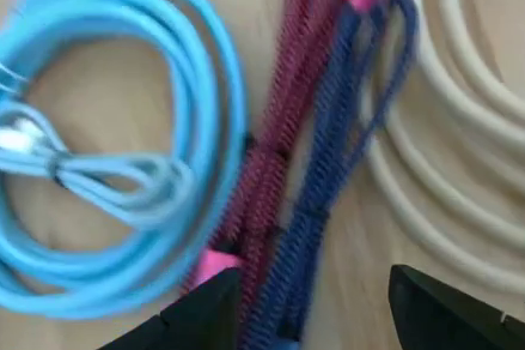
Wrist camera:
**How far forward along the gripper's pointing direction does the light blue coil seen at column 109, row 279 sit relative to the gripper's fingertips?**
That'd be 25mm.

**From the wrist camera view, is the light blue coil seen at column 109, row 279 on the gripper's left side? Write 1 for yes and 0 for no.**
1

